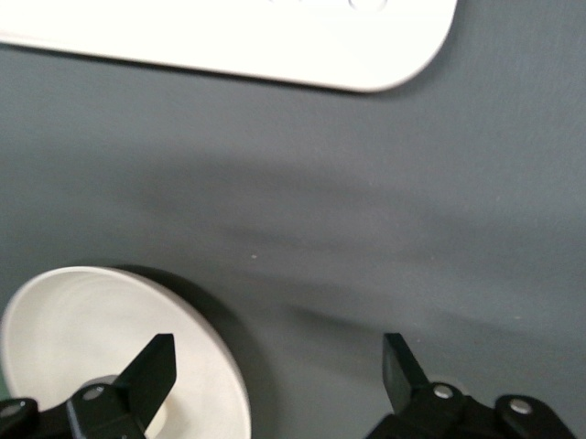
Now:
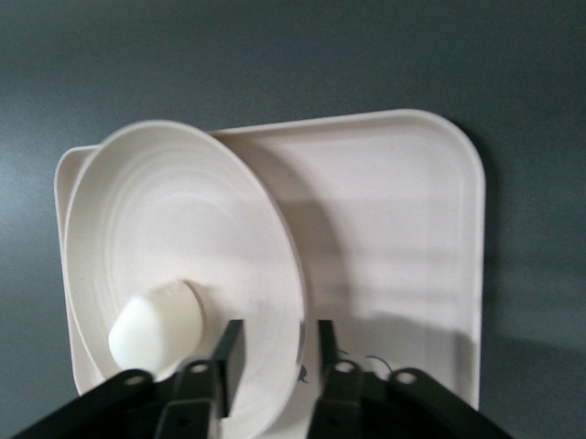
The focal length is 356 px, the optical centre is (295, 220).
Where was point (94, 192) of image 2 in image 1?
out of view
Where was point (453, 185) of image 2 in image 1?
out of view
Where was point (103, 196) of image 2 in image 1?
out of view
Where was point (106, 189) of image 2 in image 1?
out of view
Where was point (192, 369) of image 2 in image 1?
on the gripper
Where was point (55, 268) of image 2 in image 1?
out of view
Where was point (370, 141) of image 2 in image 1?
out of view
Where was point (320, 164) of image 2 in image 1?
out of view
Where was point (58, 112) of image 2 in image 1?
out of view
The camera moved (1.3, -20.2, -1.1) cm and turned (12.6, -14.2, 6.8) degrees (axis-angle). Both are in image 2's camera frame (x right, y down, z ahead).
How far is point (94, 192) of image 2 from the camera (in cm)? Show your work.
Same point in image 1: out of view, so can't triangulate
Estimated depth ≈ 24.3 cm
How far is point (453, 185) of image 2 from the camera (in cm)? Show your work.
Same point in image 1: out of view, so can't triangulate
Estimated depth ≈ 15.7 cm
